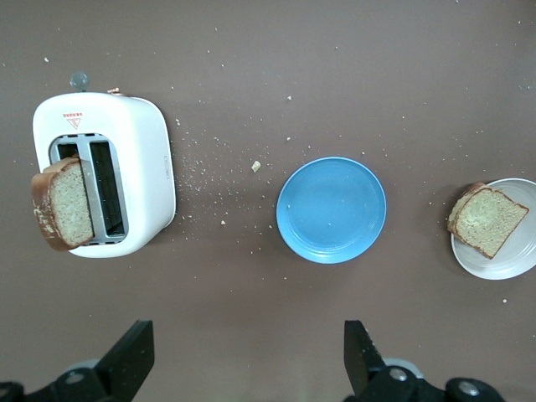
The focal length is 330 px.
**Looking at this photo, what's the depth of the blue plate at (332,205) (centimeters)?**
59.6 cm

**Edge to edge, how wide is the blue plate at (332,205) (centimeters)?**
19.6 cm

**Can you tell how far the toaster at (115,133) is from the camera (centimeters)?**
41.1 cm

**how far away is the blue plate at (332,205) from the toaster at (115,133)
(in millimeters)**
372 mm

